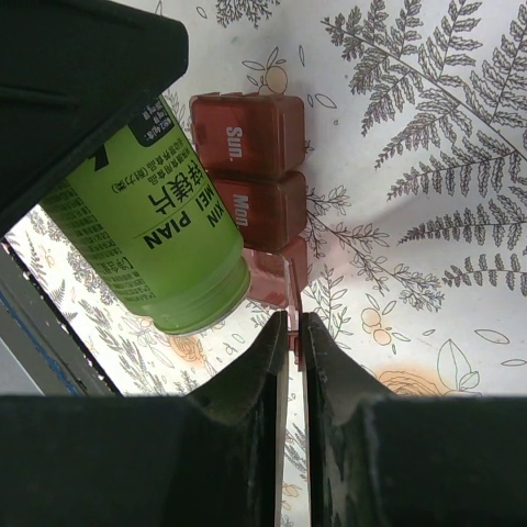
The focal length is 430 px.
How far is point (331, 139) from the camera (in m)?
0.164
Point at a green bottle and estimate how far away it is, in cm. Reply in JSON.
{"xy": [142, 211], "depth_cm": 12.4}
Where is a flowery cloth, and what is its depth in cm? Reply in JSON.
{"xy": [473, 167], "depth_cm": 14.3}
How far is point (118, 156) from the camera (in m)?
0.116
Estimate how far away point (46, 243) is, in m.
0.301
